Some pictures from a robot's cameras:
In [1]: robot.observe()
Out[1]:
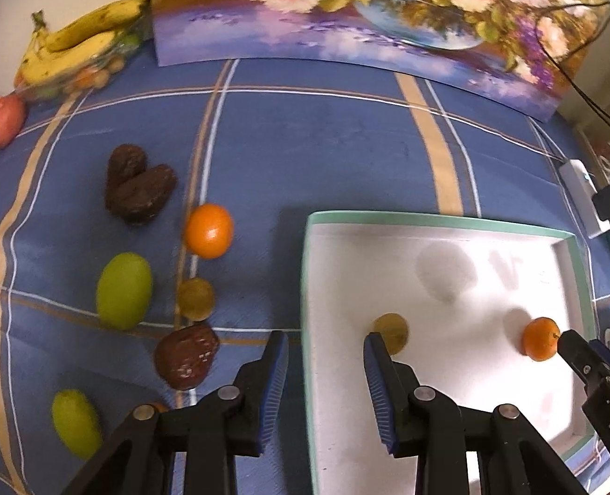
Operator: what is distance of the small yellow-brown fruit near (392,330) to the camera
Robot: Around 16.3 cm.
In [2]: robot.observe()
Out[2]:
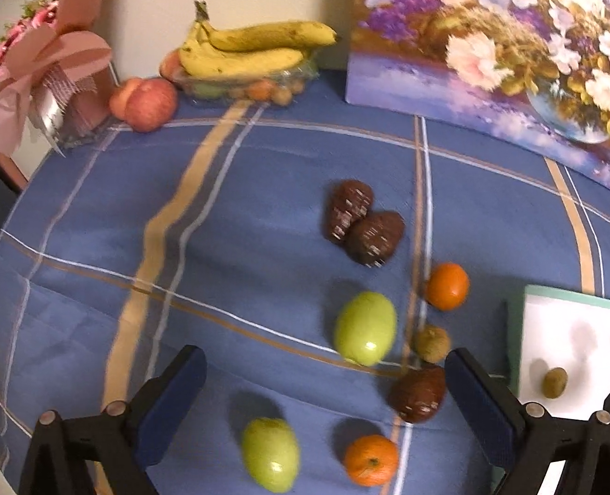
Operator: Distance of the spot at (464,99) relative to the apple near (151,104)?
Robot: They're about 39.2 cm apart.
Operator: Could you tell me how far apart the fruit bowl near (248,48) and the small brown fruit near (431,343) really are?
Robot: That's roughly 38.2 cm.
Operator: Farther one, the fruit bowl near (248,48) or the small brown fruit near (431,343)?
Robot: The fruit bowl, by depth.
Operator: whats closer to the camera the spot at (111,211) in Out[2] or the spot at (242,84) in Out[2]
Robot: Closer: the spot at (111,211) in Out[2]
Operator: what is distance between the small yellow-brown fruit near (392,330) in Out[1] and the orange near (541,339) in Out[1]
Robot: Approximately 13.7 cm.
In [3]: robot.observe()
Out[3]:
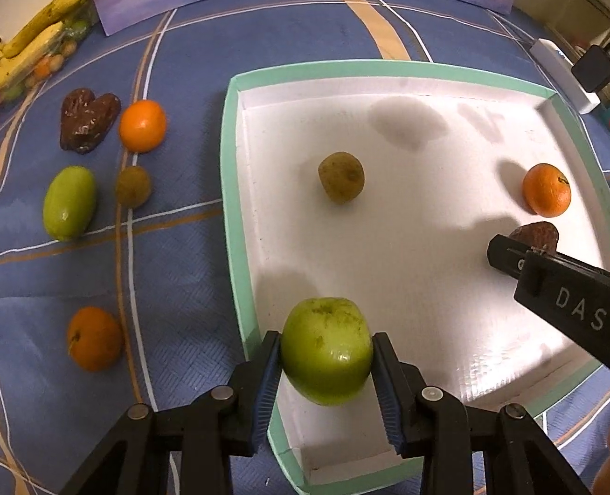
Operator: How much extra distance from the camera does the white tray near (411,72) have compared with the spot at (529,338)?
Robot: Just about 2.9 cm.
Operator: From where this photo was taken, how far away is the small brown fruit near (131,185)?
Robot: Maybe 14.2 cm.
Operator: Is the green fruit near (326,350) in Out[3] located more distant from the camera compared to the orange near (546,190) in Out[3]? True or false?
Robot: False.
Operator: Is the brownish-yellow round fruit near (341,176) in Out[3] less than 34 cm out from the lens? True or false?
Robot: True.
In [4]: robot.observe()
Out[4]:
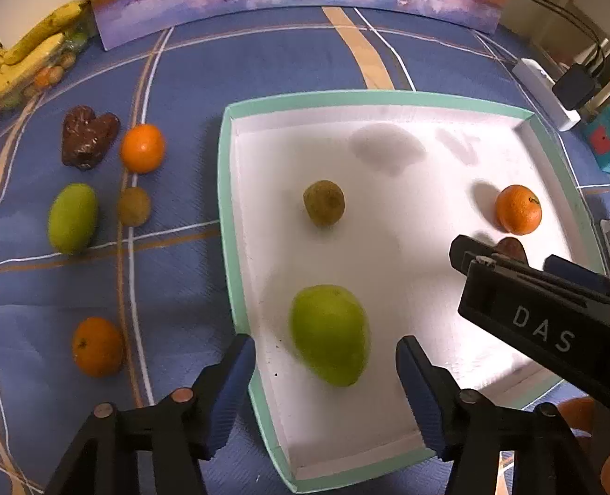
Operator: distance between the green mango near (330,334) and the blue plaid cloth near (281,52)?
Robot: Best guess: 24.9 cm.
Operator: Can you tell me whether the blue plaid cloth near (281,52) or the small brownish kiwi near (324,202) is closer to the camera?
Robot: The small brownish kiwi is closer to the camera.
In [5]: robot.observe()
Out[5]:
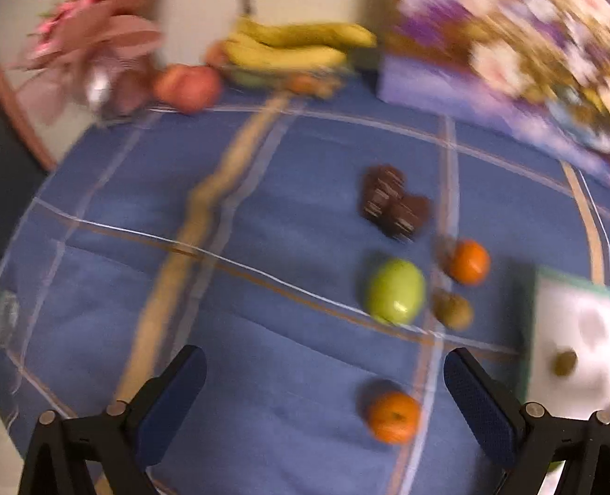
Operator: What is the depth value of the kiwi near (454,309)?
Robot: Depth: 18.8 cm.
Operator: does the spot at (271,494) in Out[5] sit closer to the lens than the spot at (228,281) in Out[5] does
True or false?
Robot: True.
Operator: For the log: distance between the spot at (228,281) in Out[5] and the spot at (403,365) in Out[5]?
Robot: roughly 15.5 cm
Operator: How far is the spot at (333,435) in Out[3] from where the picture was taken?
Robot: It's 12.2 cm away.
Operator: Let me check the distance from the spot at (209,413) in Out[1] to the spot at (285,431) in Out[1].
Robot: Just about 11.5 cm.
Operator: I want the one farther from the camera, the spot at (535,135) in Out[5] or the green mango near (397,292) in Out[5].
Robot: The spot at (535,135) in Out[5] lies farther out.
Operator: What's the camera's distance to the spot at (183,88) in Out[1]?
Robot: Around 25.0 cm.
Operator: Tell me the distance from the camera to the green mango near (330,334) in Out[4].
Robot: Maybe 12.2 cm.
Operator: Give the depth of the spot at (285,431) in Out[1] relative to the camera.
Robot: Approximately 15.5 cm.
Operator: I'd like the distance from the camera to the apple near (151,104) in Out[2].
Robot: 29.7 cm or so.
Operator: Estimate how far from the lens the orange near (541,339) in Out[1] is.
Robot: Roughly 16.2 cm from the viewpoint.
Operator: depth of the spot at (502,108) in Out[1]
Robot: It's roughly 31.0 cm from the lens.
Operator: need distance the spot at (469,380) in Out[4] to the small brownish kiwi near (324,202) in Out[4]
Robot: Approximately 14.5 cm.
